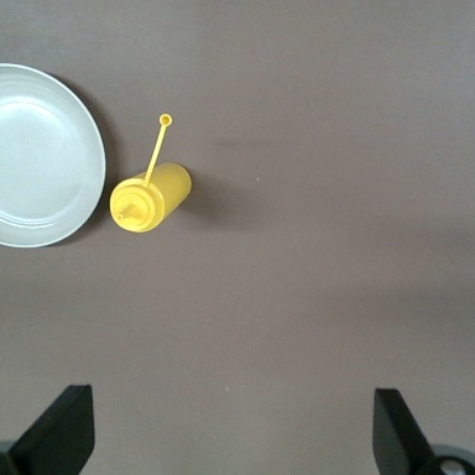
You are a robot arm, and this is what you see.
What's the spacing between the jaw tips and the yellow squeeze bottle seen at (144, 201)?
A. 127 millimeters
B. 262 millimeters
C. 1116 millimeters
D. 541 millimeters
B

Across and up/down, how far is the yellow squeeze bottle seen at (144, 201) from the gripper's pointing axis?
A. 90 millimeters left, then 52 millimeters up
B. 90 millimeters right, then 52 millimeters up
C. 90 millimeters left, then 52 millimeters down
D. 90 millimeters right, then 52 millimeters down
A

